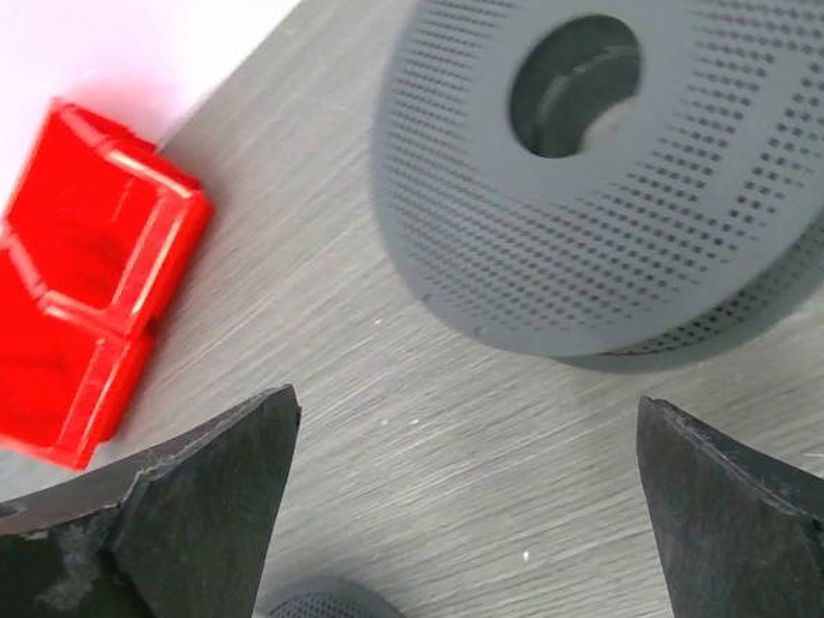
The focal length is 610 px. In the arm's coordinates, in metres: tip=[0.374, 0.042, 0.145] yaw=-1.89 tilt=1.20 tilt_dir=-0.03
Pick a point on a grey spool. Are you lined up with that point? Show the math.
Grey spool: pixel (611, 251)
Going straight down, the gripper lands at: (656, 439)
Offset right in the picture ≈ 0.013 m, after correcting for the viewing angle (in raw pixels, the point is left of the landing spot)
Offset up in the picture ≈ 0.058 m
Picture right, in the arm's axes = (cos(yaw), sin(yaw)) = (cos(-1.89), sin(-1.89)) = (-0.314, -0.949)
Picture up, in the arm's axes = (-sin(yaw), cos(yaw)) = (0.949, -0.314)
Move = offset right × picture right + offset up × picture up = 0.013 × (-0.314, -0.949) + 0.058 × (0.949, -0.314) = (0.051, -0.031) m
New position = tip + move = (0.374, 0.042) + (0.051, -0.031) = (0.425, 0.011) m
Distance to move = √(0.051² + (-0.031)²) = 0.060 m
Lined up (within 0.02 m)? 0.060 ≥ 0.02, so no
